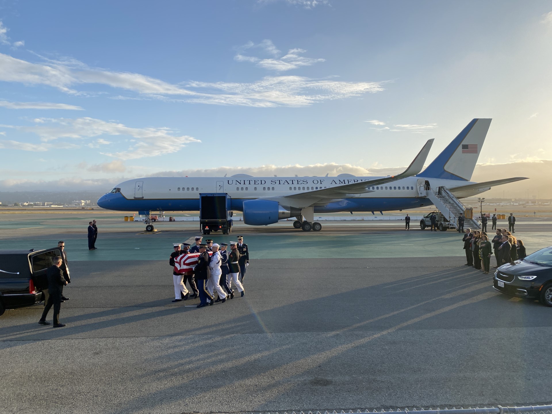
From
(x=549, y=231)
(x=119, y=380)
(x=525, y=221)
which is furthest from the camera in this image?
(x=525, y=221)

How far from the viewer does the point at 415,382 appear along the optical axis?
5402mm

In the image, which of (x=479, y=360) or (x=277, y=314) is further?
(x=277, y=314)

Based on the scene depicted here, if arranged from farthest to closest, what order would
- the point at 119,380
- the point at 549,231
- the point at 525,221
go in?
the point at 525,221 > the point at 549,231 > the point at 119,380

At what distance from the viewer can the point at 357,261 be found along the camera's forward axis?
15898 millimetres

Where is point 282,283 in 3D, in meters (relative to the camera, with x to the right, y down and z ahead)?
(0.22, 2.53, 12.02)

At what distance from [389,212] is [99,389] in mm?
78355

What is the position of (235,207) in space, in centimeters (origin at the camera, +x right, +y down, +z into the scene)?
(-344, 1, 3066)

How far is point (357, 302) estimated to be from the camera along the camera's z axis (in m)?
9.73

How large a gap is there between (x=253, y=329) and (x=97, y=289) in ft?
20.6

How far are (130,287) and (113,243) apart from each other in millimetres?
13035

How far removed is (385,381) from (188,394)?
2.90m

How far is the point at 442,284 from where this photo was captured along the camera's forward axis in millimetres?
11781

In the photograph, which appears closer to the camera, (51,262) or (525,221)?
(51,262)

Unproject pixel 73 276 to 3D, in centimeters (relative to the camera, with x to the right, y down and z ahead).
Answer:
(-741, 255, 1326)

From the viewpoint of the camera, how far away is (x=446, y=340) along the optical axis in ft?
23.1

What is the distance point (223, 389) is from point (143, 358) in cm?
188

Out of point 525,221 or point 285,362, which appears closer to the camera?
point 285,362

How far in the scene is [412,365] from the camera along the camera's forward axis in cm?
599

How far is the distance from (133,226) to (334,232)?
22.3m

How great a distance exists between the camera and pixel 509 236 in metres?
13.1

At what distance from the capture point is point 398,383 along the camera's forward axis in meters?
5.39

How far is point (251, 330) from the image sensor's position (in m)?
7.68
